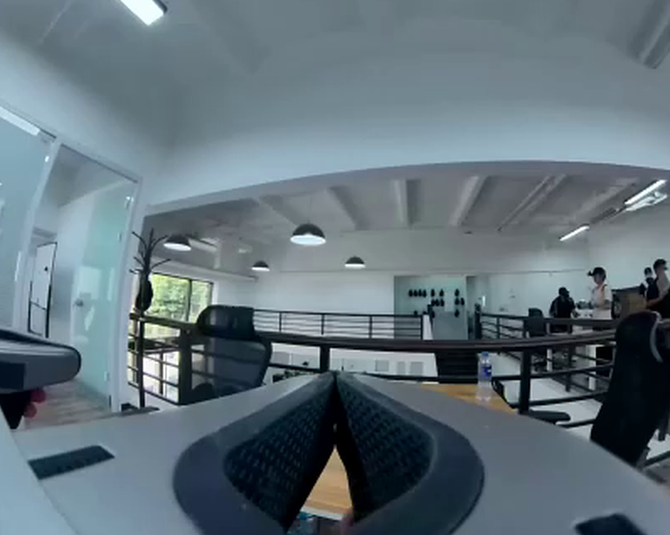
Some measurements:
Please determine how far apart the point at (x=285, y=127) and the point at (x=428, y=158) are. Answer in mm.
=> 1262 mm
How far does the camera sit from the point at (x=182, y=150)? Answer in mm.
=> 2421 mm
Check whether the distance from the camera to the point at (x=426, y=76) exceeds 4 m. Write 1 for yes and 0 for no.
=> 0
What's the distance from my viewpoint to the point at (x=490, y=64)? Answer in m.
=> 1.571 m
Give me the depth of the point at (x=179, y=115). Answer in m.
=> 2.593 m
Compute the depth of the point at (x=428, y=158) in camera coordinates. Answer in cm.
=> 158.8 cm
